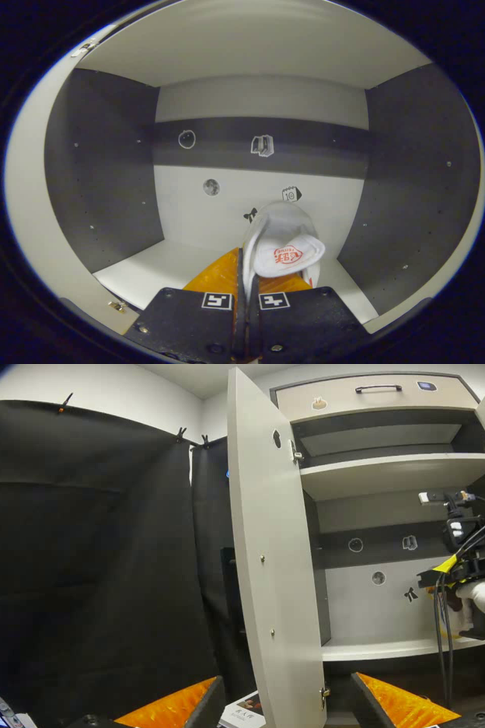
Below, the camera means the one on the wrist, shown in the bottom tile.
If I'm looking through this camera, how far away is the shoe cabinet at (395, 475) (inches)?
18.9 in
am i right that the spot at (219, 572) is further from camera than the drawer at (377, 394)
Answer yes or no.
Yes
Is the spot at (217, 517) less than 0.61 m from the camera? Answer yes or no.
No
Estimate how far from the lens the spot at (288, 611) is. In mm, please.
331 mm
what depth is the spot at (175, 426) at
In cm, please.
195.4 cm
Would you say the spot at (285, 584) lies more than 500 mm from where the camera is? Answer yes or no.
No
